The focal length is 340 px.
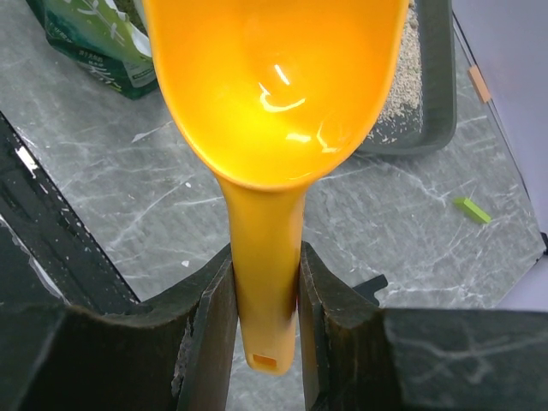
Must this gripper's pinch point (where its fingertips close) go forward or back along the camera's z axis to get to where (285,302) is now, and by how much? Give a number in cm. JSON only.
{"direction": "back", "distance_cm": 2.9}

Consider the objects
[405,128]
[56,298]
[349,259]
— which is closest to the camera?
[56,298]

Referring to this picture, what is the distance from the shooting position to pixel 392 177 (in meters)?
0.583

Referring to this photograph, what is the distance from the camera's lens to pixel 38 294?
390mm

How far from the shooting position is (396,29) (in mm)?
69

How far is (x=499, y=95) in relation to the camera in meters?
0.679

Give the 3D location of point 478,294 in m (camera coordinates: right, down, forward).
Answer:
(0.386, 0.178, 0.651)

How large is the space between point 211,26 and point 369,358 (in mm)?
82

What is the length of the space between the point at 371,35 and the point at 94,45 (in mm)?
323

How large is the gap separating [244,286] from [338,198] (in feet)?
1.450

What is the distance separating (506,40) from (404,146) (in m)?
0.291

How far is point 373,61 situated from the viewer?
7.5 centimetres

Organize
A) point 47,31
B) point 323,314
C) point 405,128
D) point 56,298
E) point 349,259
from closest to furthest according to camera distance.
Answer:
point 323,314 < point 47,31 < point 56,298 < point 349,259 < point 405,128

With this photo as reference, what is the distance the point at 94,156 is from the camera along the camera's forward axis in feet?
1.379

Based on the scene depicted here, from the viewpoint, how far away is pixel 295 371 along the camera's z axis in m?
0.510

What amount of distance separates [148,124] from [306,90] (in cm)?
41.0

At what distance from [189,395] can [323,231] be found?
1.547 feet

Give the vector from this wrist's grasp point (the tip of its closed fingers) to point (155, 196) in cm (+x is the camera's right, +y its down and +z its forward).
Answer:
(-16.0, -2.8, 29.6)

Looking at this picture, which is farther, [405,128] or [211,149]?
[405,128]

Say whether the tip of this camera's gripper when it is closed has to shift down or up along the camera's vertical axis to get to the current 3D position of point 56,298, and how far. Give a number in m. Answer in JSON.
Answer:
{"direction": "down", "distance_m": 0.094}

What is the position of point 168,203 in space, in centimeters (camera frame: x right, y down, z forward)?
(-15.0, -0.1, 45.1)

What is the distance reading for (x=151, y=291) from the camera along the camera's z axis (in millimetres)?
440

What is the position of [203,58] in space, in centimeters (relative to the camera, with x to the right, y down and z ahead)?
(-2.0, -3.7, 8.6)

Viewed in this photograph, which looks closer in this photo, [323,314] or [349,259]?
[323,314]

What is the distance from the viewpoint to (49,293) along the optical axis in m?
0.394

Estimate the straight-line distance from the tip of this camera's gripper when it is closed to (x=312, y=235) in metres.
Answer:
0.381

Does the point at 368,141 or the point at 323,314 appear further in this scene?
the point at 368,141
